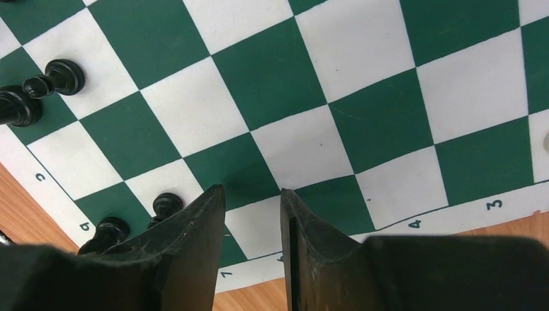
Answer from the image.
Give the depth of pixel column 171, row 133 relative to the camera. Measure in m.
Approximately 0.142 m.
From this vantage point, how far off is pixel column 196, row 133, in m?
Approximately 0.142 m.
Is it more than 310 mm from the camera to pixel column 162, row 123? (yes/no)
No.
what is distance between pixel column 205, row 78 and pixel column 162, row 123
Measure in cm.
Approximately 3.1 cm.
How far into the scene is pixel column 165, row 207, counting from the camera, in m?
Approximately 0.155 m.
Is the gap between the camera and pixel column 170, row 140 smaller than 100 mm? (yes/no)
No.
